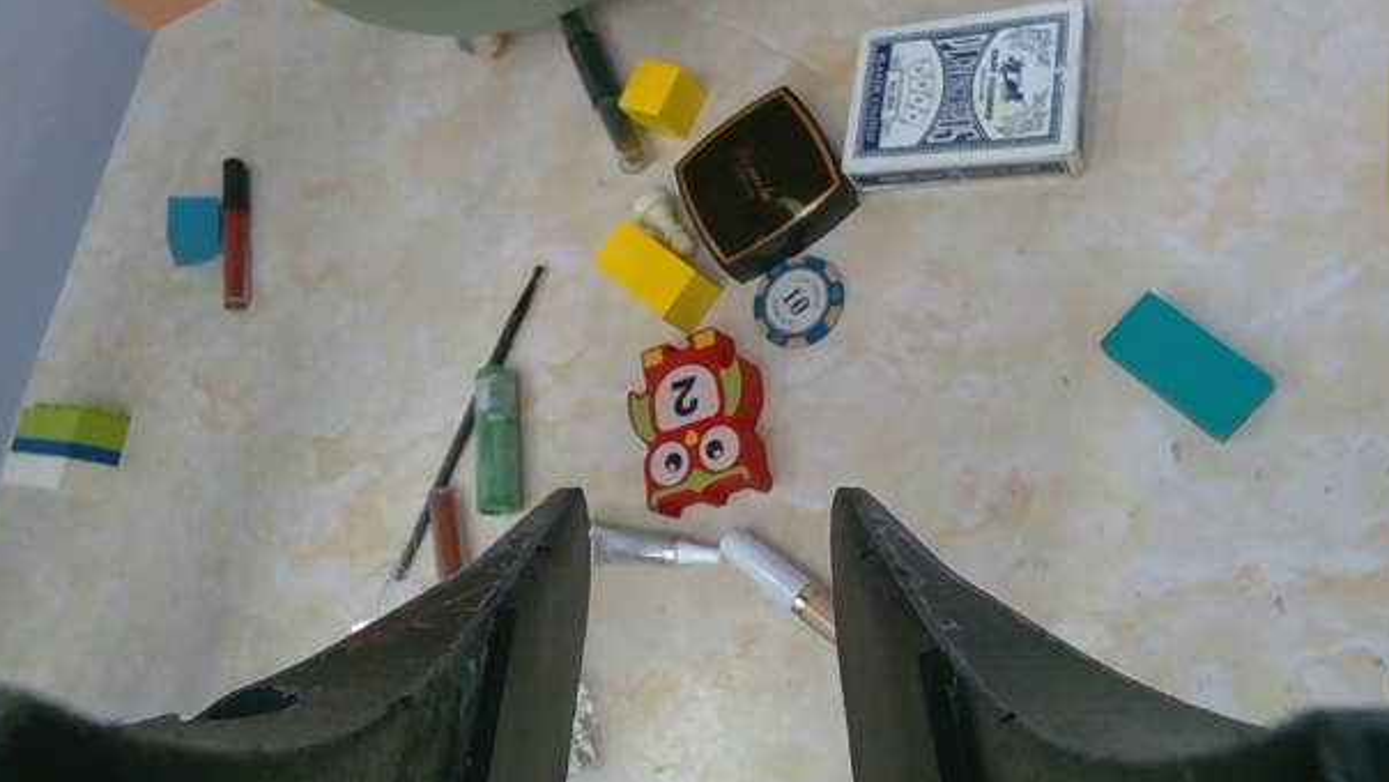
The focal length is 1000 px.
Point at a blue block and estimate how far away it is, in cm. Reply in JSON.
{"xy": [1171, 355], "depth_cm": 32.9}
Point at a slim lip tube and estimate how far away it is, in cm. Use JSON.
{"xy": [794, 589], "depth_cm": 36.8}
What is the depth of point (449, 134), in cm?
54.6
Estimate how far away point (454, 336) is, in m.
0.50
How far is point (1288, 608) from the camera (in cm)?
30.5
